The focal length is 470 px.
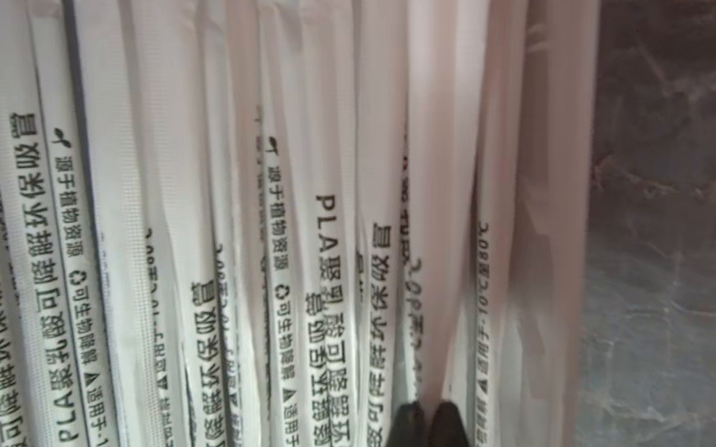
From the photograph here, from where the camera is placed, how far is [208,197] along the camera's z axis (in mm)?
132

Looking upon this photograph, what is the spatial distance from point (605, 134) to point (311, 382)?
104mm

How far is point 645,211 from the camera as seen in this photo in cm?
12.0

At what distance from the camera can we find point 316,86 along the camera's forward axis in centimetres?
11.6

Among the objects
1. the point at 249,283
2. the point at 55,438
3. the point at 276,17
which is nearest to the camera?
the point at 276,17

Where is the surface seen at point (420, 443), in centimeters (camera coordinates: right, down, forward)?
(1.2, 3.5, 8.5)

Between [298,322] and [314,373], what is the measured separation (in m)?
0.015

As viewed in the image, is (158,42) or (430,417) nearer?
(430,417)

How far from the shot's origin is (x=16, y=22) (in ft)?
0.411

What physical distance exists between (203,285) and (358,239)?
44 mm

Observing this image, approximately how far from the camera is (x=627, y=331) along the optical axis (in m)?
0.130

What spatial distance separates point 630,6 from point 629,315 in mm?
80

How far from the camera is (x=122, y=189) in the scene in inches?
5.25

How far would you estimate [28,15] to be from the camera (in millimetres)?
126

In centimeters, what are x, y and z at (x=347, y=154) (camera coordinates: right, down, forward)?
(-0.2, -1.7, 12.2)

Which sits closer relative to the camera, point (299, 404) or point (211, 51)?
point (211, 51)

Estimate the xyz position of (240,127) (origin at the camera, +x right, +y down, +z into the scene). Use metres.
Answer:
(-0.029, -0.023, 0.123)

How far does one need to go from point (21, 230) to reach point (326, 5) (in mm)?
101

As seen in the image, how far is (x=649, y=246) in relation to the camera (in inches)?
4.80

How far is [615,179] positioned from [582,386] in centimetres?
5.9

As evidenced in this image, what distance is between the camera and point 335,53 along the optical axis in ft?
0.372

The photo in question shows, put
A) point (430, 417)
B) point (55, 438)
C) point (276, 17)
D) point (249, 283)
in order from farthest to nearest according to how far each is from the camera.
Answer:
point (55, 438) > point (249, 283) > point (276, 17) > point (430, 417)

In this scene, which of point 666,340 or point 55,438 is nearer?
point 666,340
